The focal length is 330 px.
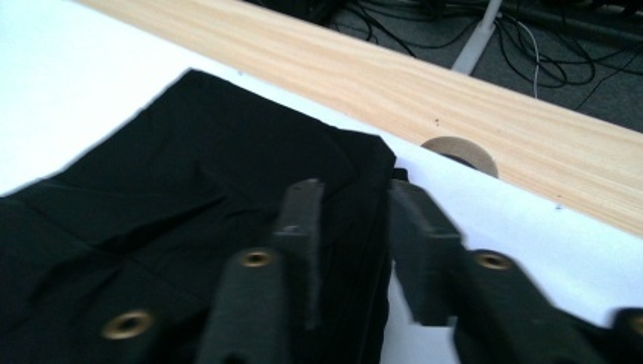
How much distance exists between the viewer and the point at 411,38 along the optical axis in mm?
1341

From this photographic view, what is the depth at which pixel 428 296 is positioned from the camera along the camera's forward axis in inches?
2.92

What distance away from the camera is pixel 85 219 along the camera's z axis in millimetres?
133

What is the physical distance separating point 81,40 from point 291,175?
0.726 feet

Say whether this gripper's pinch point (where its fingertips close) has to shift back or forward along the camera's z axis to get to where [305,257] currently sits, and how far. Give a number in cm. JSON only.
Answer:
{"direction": "back", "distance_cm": 4.1}

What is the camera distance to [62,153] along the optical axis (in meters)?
0.189

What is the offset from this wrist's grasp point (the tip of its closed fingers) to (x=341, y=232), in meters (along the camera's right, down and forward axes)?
(0.000, 0.014, 0.023)

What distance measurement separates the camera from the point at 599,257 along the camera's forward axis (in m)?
0.142

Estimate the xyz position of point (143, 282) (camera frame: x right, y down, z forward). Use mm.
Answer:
(-68, 39, 126)

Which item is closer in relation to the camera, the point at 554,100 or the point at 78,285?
the point at 78,285

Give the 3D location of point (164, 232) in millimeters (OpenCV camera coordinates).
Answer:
(-65, 21, 136)

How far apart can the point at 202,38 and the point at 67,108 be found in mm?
121

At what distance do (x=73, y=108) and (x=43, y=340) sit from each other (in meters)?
0.170

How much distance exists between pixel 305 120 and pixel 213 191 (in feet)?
0.197

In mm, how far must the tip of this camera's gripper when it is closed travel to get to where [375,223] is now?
28

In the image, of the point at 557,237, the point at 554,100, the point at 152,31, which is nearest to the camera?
the point at 557,237

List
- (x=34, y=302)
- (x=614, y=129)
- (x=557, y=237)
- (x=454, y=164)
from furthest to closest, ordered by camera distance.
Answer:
(x=614, y=129) → (x=454, y=164) → (x=557, y=237) → (x=34, y=302)

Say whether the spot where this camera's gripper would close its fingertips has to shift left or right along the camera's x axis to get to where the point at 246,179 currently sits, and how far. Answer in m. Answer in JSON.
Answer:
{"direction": "left", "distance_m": 0.044}

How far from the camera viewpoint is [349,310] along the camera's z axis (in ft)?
0.369

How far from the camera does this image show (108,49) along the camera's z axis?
9.57 inches

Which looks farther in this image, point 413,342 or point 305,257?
point 413,342

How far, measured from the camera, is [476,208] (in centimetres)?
15.8

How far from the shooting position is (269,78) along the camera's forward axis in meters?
0.251

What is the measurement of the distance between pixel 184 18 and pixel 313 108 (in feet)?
0.615

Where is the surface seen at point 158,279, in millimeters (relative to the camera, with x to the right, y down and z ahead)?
(-62, 38, 126)

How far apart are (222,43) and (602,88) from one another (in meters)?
1.379

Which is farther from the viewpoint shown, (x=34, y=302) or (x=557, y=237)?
(x=557, y=237)
